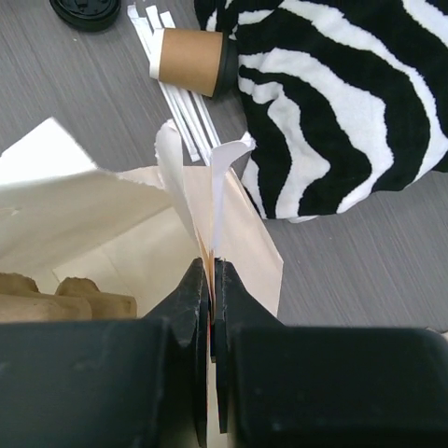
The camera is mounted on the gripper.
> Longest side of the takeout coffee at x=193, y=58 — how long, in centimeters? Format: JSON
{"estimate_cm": 11.0}
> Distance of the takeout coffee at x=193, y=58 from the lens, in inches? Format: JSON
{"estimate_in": 17.8}
